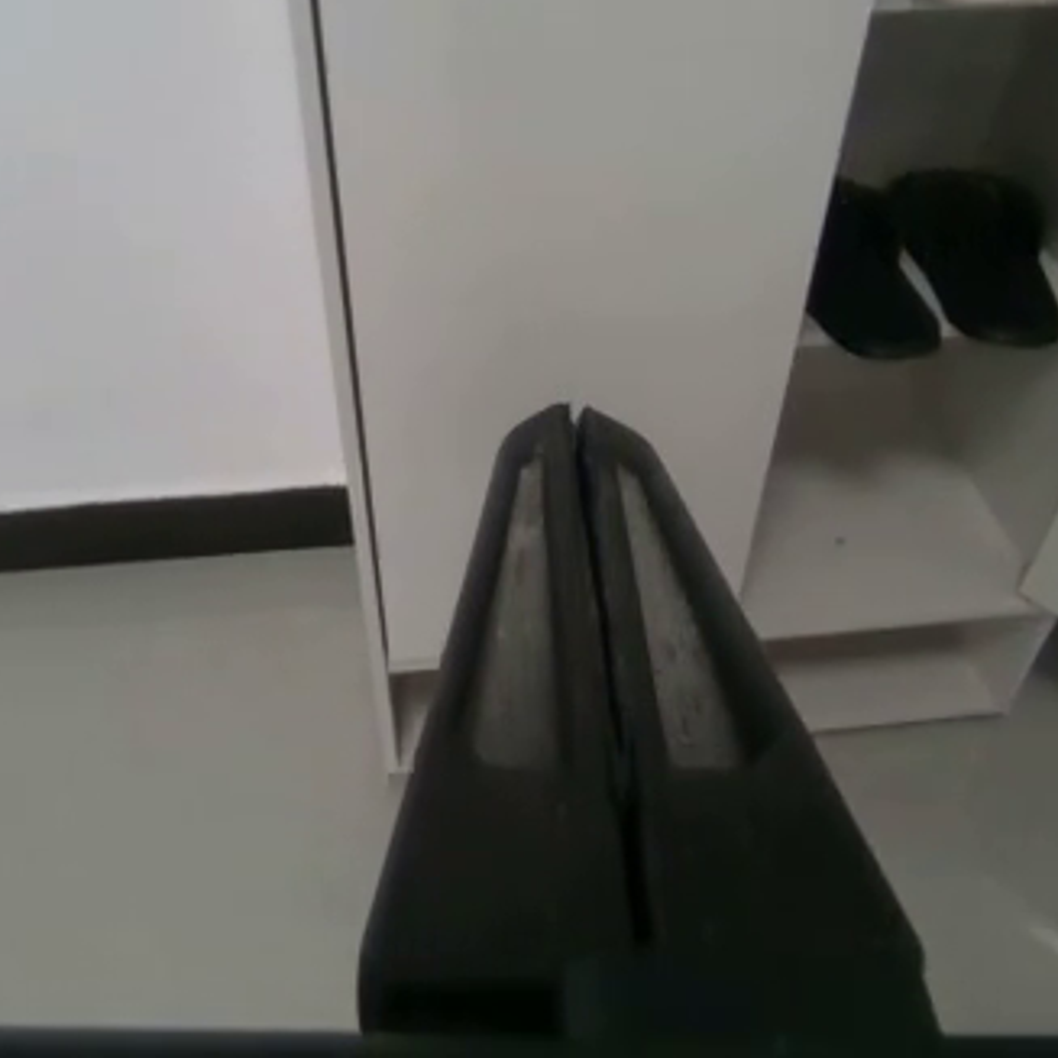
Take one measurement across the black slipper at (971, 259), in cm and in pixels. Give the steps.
Actual span ~ 7.8 cm
Edges: (923, 269), (1041, 247)
Span in pixels = sqrt((1041 - 923)**2 + (269 - 247)**2) = 120 px
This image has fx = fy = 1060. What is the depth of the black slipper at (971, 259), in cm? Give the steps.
Depth = focal length * actual span / span in pixels = 1060 * 7.8 / 120 = 68.9 cm
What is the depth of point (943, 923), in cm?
71.8
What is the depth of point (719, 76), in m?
0.455
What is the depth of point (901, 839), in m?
0.759
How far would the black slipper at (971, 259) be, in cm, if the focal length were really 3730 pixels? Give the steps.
Depth = focal length * actual span / span in pixels = 3730 * 7.8 / 120 = 242.4 cm
